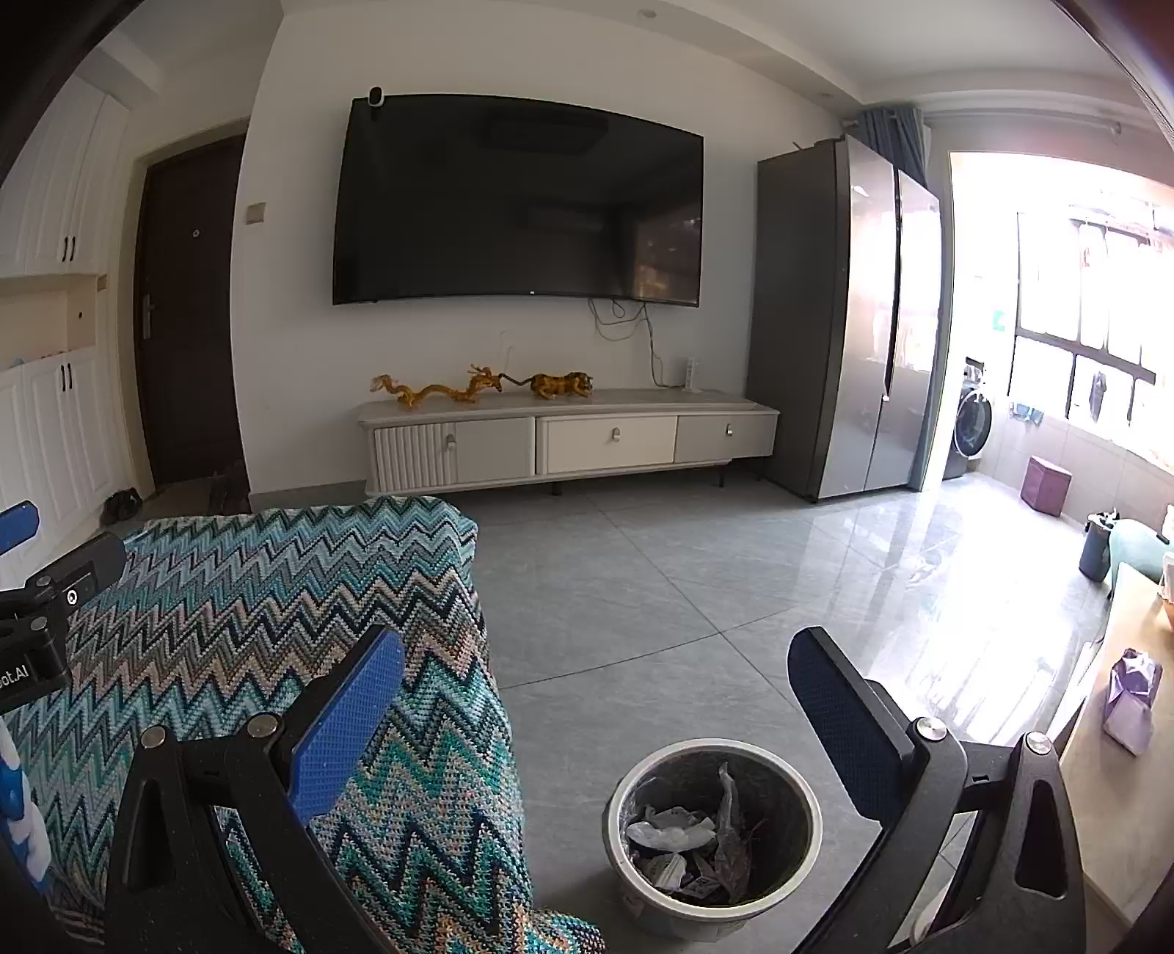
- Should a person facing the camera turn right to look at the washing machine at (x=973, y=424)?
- no
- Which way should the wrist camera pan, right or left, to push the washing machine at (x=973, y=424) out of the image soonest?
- left
